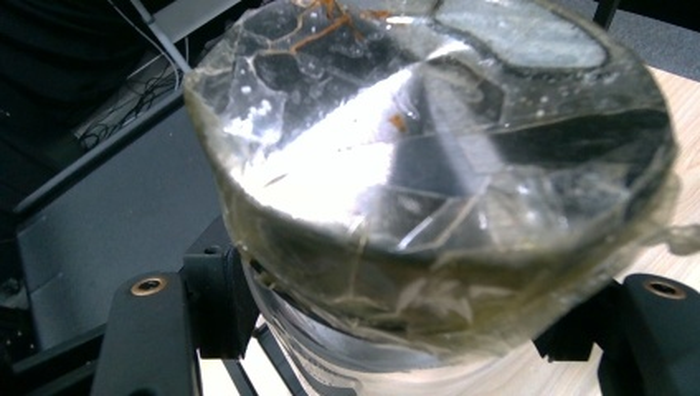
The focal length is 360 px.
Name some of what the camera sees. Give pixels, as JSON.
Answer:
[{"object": "jar", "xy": [430, 180]}]

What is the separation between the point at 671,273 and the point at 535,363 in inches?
7.78

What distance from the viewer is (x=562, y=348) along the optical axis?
0.259 ft

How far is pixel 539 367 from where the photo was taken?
0.40 m

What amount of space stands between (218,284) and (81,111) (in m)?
2.11

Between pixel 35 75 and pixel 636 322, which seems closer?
pixel 636 322

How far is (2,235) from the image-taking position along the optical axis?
120.9 cm

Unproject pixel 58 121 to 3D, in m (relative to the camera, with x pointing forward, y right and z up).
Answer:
(1.644, -1.349, 0.357)

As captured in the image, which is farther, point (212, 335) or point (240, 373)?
point (240, 373)

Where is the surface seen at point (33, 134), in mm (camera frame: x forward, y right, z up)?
(1254, -1116, 226)

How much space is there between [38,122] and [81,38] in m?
0.43

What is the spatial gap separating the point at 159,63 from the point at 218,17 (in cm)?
51.7

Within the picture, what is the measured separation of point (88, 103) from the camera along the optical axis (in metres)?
1.70

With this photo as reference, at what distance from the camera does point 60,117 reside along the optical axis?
1.65m

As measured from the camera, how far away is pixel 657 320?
6.0 cm

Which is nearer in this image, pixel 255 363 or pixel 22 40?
pixel 255 363

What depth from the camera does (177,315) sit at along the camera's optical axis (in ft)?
0.20

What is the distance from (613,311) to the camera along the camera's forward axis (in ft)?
0.23
